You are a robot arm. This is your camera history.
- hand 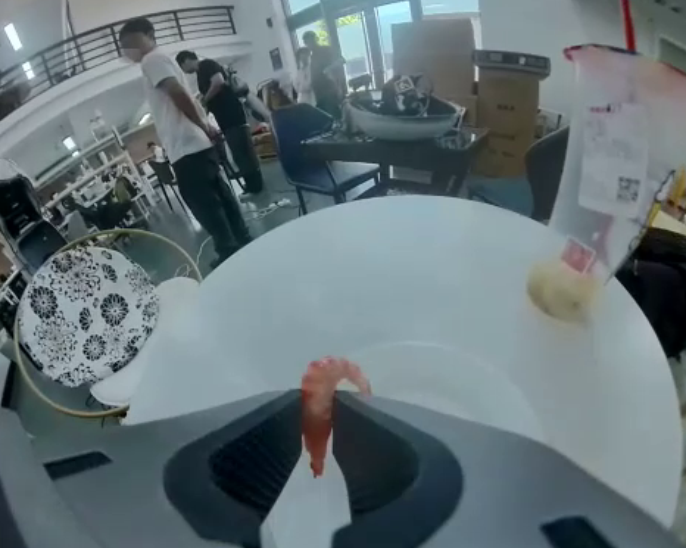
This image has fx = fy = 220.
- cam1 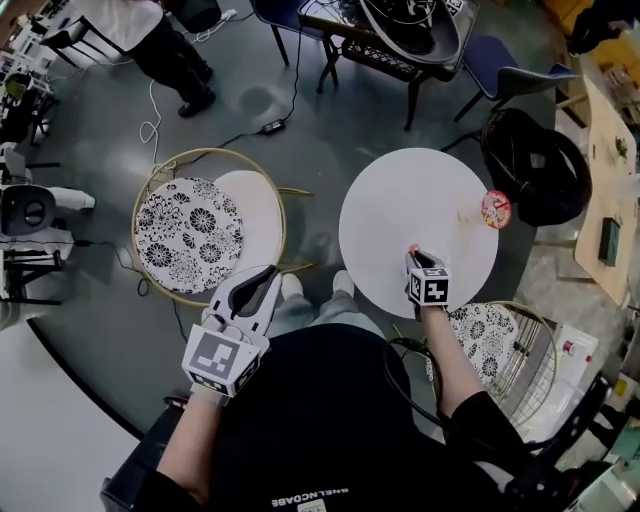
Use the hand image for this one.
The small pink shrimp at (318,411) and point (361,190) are 113.7 cm apart.
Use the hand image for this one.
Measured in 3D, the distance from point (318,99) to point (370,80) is 228.9 cm.
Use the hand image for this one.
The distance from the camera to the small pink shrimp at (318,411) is 9.8 cm.
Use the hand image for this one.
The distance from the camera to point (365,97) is 68.0 cm.
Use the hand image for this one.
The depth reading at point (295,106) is 109.0 cm.
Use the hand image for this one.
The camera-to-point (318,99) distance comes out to 239.5 cm.
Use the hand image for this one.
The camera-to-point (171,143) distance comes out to 86.6 cm.
